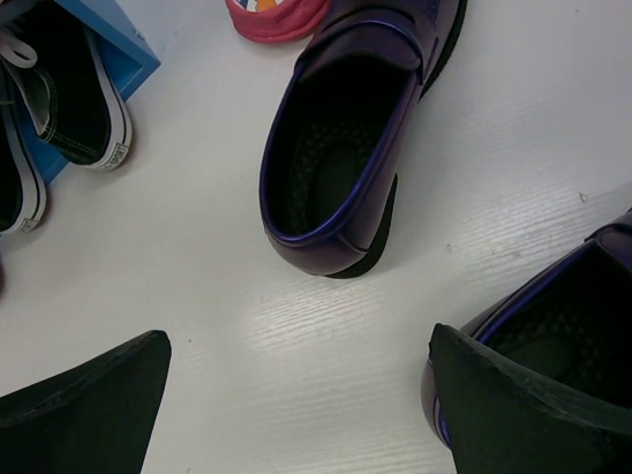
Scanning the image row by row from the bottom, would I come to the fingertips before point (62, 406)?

no

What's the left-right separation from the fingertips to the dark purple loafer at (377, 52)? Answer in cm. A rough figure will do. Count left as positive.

-4

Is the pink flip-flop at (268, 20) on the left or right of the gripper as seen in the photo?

left

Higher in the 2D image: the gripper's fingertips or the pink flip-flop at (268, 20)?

the pink flip-flop at (268, 20)

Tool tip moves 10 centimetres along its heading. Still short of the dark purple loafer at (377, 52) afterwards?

yes

